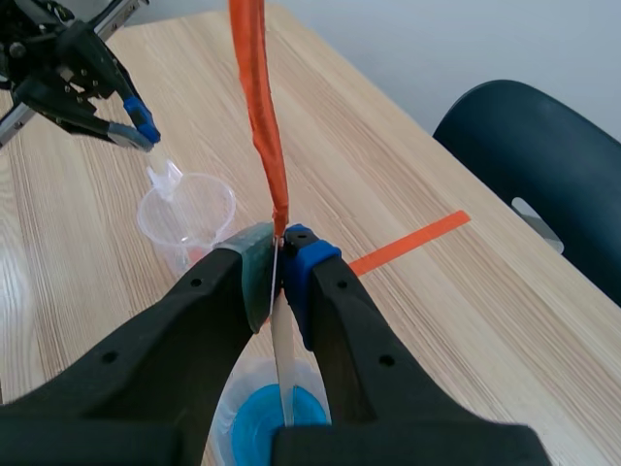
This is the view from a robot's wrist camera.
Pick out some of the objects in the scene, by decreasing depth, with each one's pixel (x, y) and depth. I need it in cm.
1. dark teal chair: [519, 140], 55.7 cm
2. orange tape strip: [391, 251], 45.8 cm
3. clear plastic cup: [248, 411], 31.6 cm

